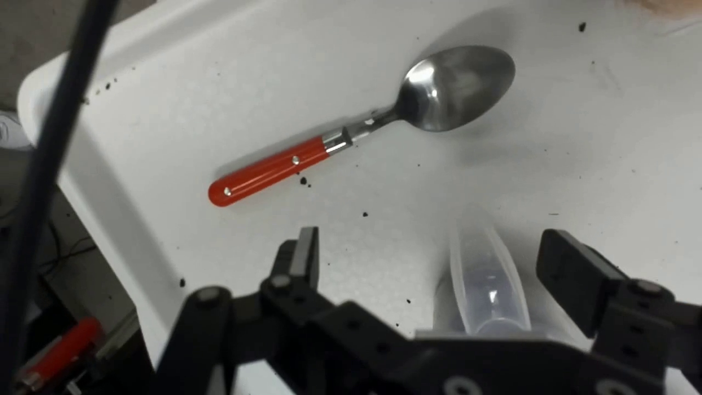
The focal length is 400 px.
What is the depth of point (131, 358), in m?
0.51
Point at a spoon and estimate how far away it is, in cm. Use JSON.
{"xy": [457, 83], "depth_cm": 21.4}
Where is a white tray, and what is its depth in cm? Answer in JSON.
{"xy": [230, 74], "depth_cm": 24.4}
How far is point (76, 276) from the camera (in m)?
1.34
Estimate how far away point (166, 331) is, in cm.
29.5
